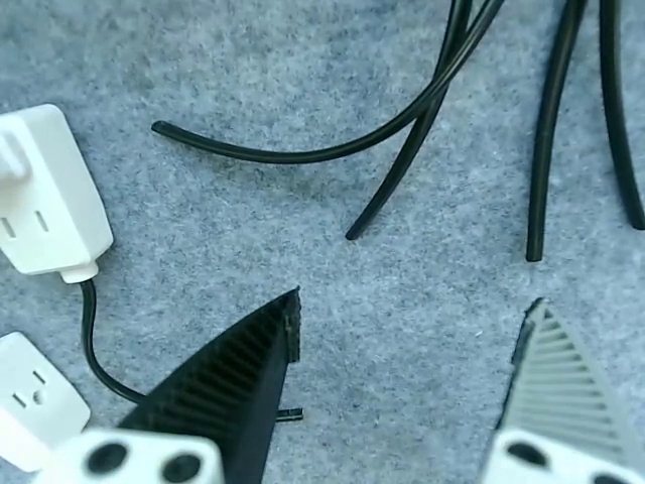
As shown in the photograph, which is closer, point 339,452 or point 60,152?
point 60,152

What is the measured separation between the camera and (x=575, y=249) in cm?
15.7

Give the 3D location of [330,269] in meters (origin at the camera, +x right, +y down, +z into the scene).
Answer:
(0.003, 0.009, 0.166)

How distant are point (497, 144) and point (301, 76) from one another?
66mm

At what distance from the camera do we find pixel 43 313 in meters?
0.183

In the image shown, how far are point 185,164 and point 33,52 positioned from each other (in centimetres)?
5.8

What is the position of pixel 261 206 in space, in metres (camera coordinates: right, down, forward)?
(-0.021, -0.014, 0.158)

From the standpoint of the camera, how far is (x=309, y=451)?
0.655 feet

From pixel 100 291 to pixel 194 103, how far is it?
0.082 m

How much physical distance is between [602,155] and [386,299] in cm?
8.5

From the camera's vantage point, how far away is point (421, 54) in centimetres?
13.8

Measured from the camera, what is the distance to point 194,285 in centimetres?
17.1

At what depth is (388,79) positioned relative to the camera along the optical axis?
0.459 feet

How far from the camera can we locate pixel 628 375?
17.3 cm

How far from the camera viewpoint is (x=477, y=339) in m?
0.172

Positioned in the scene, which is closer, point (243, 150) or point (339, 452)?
point (243, 150)

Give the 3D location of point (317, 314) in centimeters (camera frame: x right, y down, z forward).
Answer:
(-0.1, 2.6, 17.3)

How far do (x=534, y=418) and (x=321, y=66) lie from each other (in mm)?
111

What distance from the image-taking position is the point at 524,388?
9.1 centimetres

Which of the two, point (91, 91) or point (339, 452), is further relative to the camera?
point (339, 452)

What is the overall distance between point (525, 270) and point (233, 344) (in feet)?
0.353
